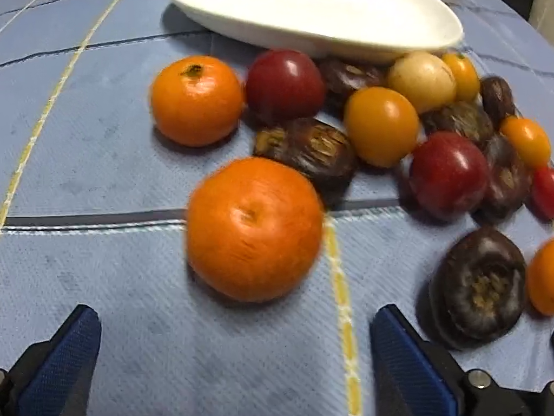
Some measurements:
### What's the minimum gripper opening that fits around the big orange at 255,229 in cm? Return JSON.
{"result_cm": 4.2}

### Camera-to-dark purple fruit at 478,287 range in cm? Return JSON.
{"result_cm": 9.4}

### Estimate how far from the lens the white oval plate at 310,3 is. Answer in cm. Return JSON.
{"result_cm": 25.7}

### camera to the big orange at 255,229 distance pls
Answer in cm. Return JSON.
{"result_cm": 9.3}

